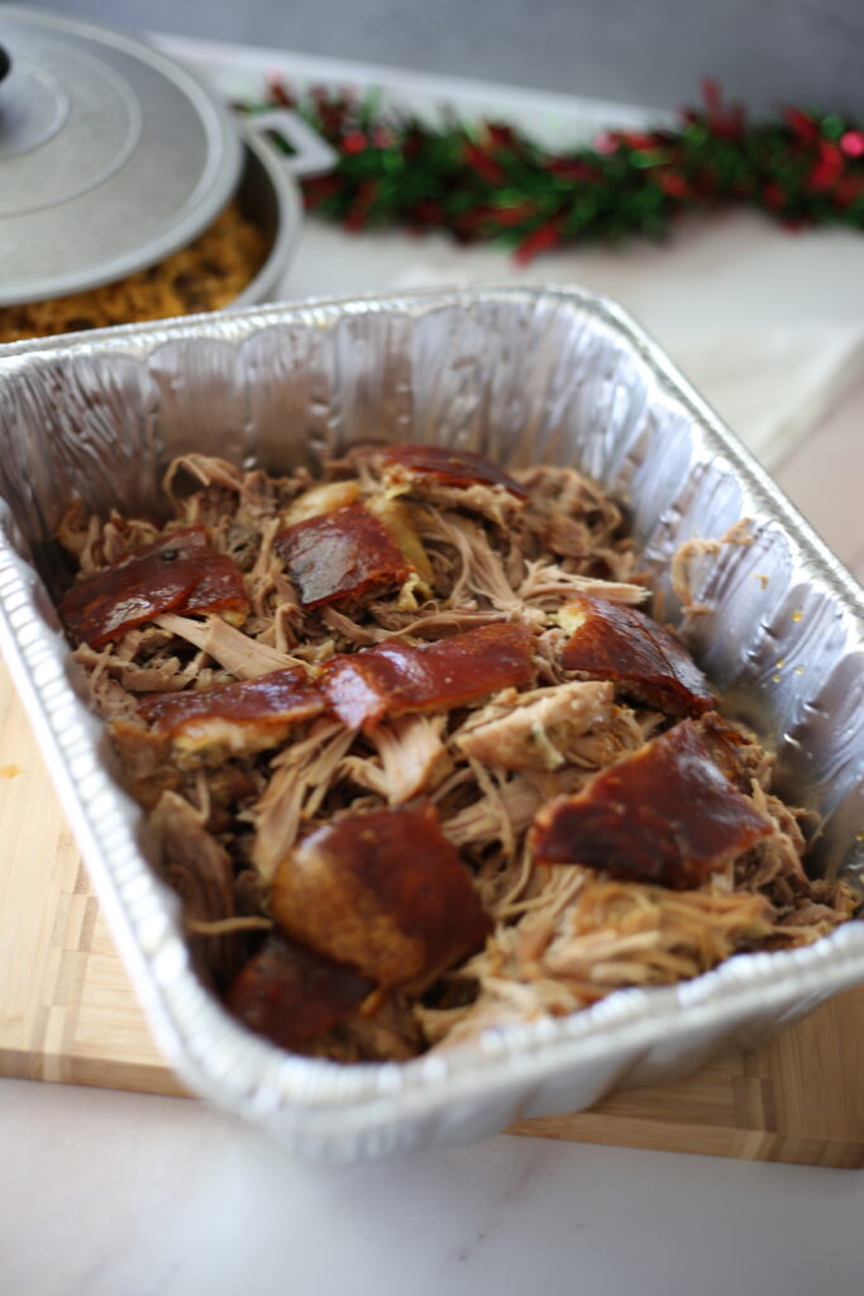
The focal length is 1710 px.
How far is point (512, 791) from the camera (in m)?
0.643
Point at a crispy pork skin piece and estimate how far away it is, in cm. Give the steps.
Location: (652, 816)
Endpoints: (530, 838), (750, 801)
Span in the image = √((750 - 530)² + (838 - 801)²) = 223 px
Actual span ≈ 8.0 cm
Distance from the camera = focal length × actual span / span in the image = 1710 × 8.0 / 223 = 61.3 cm
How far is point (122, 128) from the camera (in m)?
0.847
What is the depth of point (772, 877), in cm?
64.6
